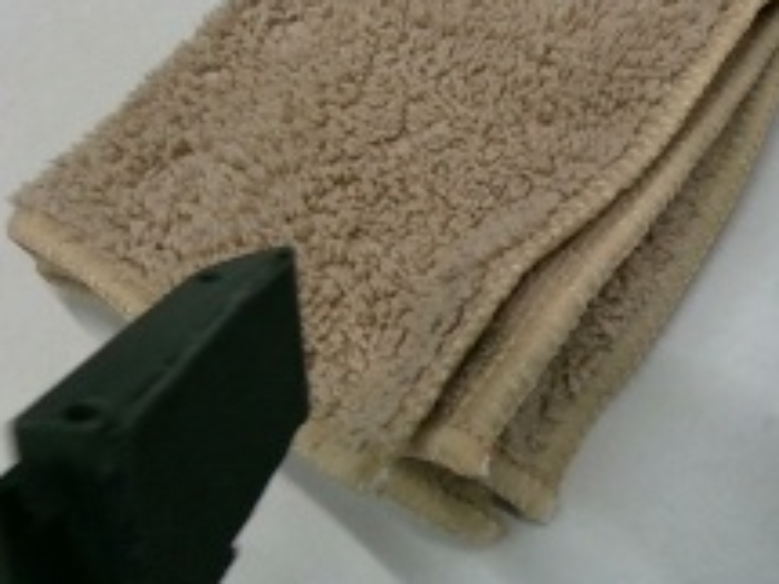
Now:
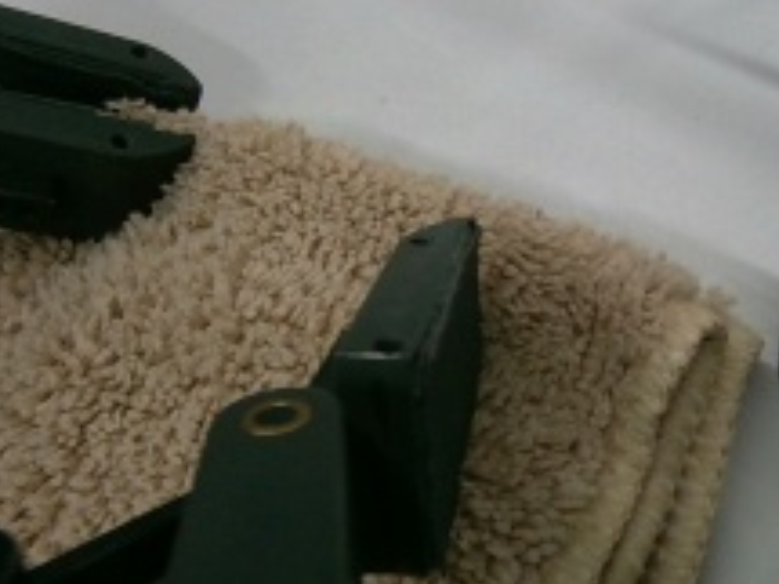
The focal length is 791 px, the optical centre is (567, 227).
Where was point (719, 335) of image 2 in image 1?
out of view
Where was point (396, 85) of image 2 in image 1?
out of view
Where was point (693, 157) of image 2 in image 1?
out of view
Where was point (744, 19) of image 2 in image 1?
out of view
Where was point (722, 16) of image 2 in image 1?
out of view
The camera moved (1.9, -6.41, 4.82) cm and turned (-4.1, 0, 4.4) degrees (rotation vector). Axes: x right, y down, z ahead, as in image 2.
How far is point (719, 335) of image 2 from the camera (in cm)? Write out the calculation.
Same point in image 1: out of view, so can't triangulate
Estimated depth ≈ 8.7 cm
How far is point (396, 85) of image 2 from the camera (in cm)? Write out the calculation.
Same point in image 1: out of view, so can't triangulate
Estimated depth ≈ 15.2 cm
